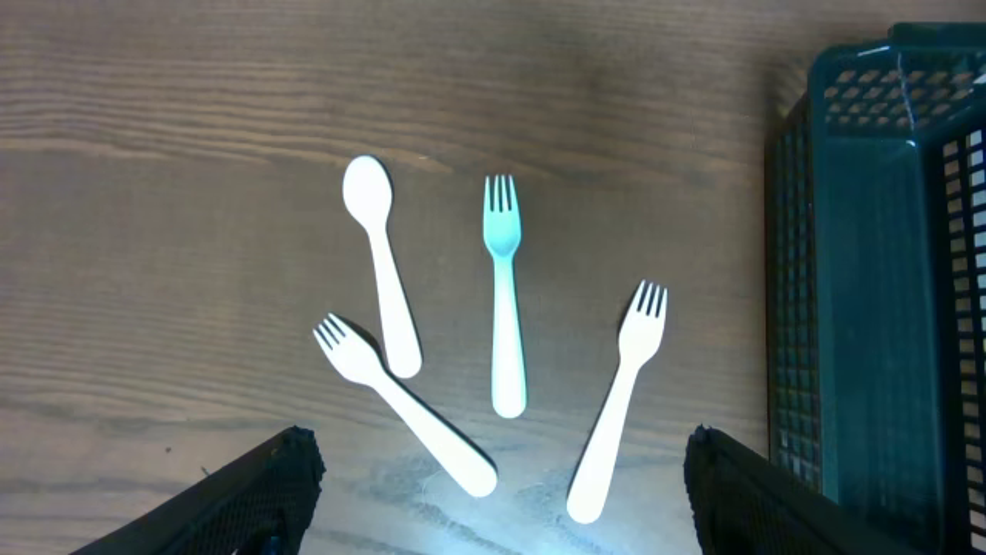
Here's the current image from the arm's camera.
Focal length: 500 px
how far ahead of the gripper tips is the white spoon along its axis
A. 50.0 centimetres
B. 34.8 centimetres
C. 24.1 centimetres
Answer:
C.
How far does the arm still need to advance before the fingertips are even with the teal fork?
A. 13.5 centimetres
B. 22.9 centimetres
C. 8.0 centimetres
Answer:
B.
Looking at the gripper, is the white spoon off to its left or its right?
A. left
B. right
Answer:
A.
In the left-right direction, how far is the teal fork from the fingers?
Answer:
0.5 centimetres to the right
